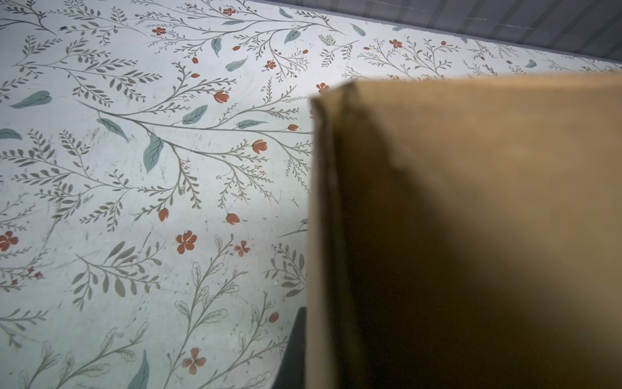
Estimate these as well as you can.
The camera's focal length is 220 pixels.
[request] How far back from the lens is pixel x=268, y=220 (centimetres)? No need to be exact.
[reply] 19 cm
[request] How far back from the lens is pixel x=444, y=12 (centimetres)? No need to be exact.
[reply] 36 cm
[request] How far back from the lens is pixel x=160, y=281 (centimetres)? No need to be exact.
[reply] 16 cm
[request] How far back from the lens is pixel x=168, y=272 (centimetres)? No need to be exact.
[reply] 17 cm
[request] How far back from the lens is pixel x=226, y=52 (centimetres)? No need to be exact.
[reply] 27 cm
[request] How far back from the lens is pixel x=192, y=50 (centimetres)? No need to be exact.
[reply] 26 cm
